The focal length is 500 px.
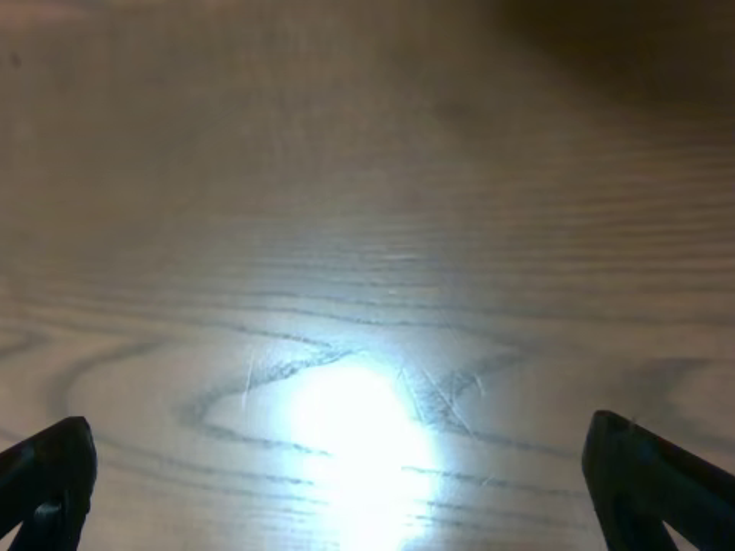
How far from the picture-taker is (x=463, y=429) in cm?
25.5

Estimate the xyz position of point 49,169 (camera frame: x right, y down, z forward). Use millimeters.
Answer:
(-181, -61, 269)

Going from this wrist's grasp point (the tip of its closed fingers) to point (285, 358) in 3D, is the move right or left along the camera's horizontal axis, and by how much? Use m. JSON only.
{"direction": "left", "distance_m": 0.038}

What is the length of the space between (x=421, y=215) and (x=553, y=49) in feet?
0.30

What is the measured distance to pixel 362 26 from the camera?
9.00 inches

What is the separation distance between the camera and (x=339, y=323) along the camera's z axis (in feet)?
0.84

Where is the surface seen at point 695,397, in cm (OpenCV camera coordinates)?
(14.9, 5.5, 23.4)

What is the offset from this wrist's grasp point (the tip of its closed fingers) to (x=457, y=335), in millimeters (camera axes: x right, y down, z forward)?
(50, -5, 152)

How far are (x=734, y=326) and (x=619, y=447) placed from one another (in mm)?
180

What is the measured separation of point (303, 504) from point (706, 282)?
22.9 centimetres

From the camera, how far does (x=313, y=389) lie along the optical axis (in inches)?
10.45

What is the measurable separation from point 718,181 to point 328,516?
0.25 metres

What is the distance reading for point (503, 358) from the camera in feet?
0.81

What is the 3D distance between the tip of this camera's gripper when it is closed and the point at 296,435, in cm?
18.8

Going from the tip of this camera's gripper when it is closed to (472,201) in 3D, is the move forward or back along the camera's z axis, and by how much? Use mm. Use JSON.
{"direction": "forward", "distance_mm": 140}

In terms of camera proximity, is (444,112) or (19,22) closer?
(444,112)

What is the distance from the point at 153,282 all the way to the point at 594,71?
241 millimetres

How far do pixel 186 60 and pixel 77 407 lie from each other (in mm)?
216

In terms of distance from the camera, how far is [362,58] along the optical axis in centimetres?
23.1

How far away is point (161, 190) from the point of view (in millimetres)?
260

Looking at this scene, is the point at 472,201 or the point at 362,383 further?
the point at 362,383

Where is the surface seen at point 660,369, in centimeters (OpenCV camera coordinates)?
(13.3, 4.3, 23.4)

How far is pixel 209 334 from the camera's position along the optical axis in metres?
0.27

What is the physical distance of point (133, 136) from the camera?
10.13 inches

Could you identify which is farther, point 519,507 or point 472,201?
point 519,507
